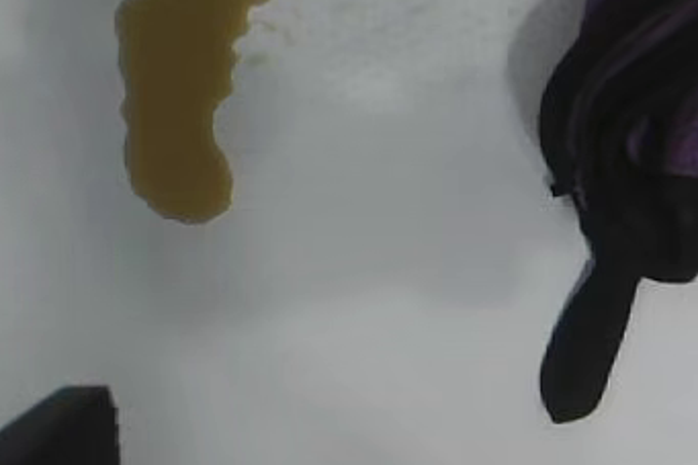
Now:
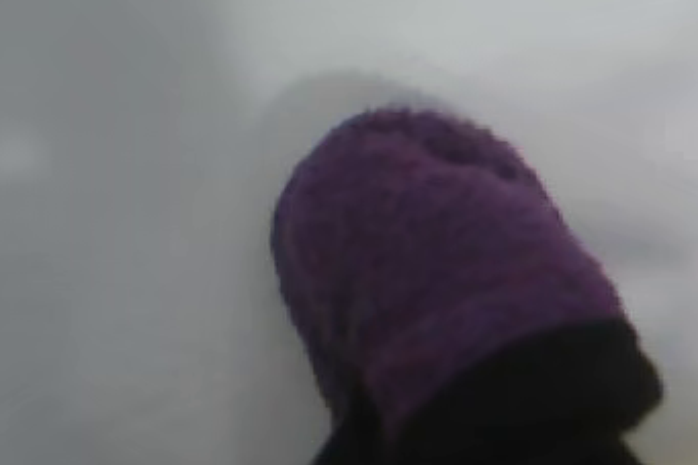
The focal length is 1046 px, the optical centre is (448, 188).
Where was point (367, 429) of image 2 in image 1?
on the gripper
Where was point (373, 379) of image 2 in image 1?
on the gripper
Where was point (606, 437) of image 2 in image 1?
on the gripper
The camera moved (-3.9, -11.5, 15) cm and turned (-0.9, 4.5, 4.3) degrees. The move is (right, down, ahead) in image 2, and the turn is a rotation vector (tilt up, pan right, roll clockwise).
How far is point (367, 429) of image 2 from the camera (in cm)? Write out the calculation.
Match in image 1: it moves with the camera, so can't triangulate
Depth: about 10.3 cm
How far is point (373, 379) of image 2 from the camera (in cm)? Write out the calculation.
Match in image 1: it moves with the camera, so can't triangulate
Depth: about 10.4 cm
